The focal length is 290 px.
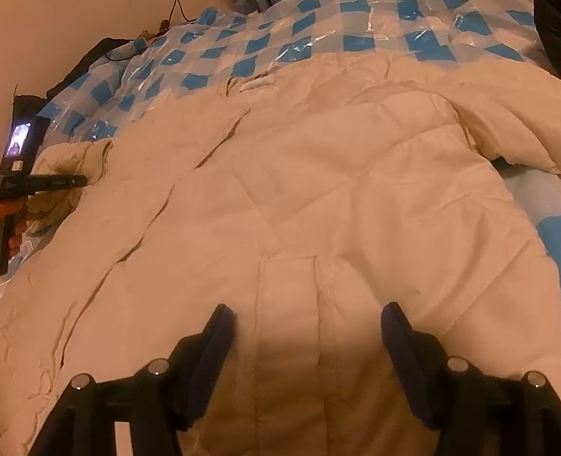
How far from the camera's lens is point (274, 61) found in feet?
1.416

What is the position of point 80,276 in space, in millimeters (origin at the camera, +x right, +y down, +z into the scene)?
(-181, 41, 208)

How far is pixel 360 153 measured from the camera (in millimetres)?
159

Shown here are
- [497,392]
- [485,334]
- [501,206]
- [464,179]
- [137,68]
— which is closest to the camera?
[497,392]

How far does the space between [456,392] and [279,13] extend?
0.759 meters

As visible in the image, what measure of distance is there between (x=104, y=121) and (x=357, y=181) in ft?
1.991

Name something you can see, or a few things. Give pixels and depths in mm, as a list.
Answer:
- large white quilted jacket (330, 187): 154 mm

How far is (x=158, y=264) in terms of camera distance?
0.488 ft

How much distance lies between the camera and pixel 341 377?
0.092 metres

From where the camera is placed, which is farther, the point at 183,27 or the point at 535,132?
the point at 183,27

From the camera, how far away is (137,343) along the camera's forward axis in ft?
0.400

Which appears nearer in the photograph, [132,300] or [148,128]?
[132,300]

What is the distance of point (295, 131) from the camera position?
17.6 cm

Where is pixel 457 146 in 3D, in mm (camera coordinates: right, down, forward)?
(109, -52, 148)

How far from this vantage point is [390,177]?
146 mm

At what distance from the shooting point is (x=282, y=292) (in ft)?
0.404

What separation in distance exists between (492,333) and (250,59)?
1.836ft

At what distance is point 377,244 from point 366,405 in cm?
6.8
